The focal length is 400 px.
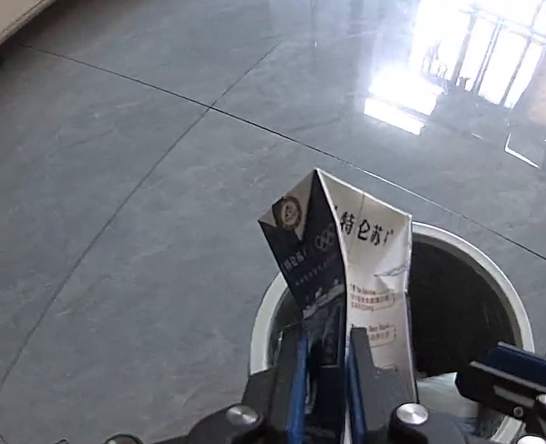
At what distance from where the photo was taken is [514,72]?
860 millimetres

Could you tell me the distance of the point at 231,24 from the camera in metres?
1.025

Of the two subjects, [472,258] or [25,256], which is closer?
[472,258]

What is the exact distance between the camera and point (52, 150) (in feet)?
2.752

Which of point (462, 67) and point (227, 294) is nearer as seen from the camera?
point (227, 294)

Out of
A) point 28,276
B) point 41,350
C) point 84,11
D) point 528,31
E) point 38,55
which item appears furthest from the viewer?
point 84,11

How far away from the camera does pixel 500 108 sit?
0.791 m

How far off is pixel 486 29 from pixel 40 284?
4.388ft

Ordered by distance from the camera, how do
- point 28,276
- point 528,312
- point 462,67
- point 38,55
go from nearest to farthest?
point 528,312
point 28,276
point 462,67
point 38,55

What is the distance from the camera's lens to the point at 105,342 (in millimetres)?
594

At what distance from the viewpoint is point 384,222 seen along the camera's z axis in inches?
5.18

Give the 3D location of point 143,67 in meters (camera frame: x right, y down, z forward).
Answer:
(-0.356, -0.409, 0.959)

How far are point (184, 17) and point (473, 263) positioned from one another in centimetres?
111.0

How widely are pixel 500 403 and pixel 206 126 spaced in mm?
772

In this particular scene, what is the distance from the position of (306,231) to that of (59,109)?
103.5 centimetres

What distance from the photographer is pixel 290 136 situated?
2.550 ft

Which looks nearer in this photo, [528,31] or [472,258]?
[472,258]

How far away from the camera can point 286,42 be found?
0.954 m

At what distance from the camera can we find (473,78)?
84.9 cm

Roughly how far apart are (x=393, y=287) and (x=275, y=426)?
0.235 ft

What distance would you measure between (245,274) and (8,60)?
127.2 centimetres

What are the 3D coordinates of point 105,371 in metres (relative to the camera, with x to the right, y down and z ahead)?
(-0.280, 0.237, 0.569)

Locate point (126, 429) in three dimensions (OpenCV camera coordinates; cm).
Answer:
(-23.7, 31.4, 51.9)
